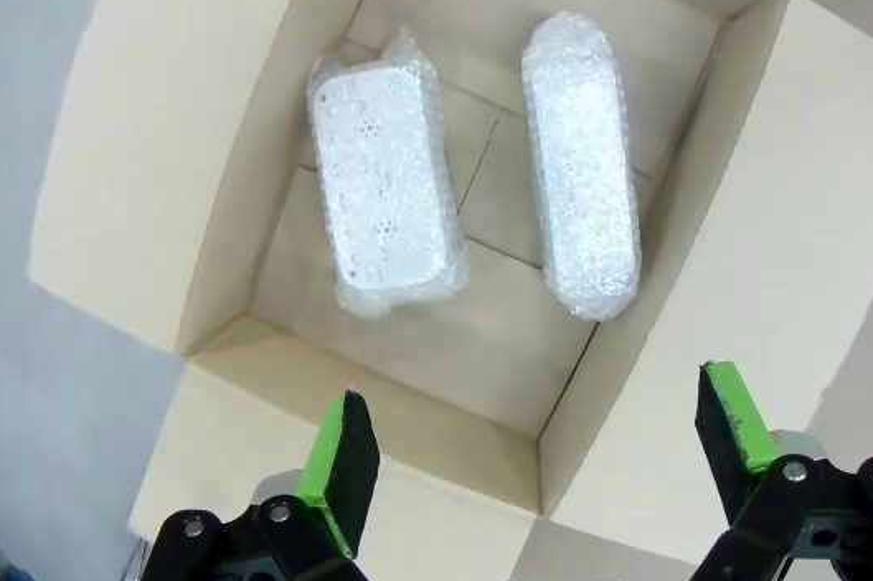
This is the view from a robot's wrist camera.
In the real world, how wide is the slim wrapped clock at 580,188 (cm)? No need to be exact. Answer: I'd say 6cm.
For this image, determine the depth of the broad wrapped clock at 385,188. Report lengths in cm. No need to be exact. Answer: Its depth is about 36cm.
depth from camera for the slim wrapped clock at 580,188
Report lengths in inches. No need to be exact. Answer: Roughly 13in from the viewpoint.
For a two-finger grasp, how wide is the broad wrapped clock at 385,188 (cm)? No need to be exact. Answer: I'd estimate 8cm.
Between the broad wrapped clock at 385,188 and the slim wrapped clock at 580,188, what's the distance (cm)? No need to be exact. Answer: Just about 12cm.
